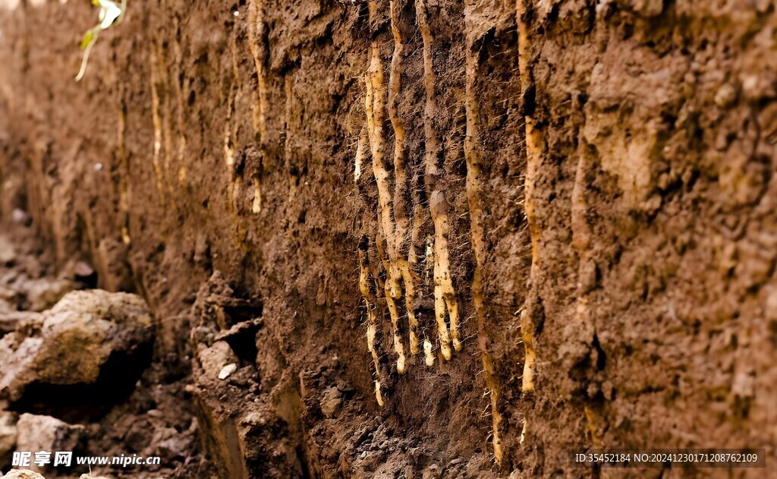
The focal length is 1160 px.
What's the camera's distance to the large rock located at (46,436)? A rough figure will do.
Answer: Roughly 2.3 metres.
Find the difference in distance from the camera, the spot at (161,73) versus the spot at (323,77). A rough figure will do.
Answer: Roughly 0.5 metres.
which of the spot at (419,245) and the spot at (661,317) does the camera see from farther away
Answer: The spot at (419,245).
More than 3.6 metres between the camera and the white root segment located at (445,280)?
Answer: No.
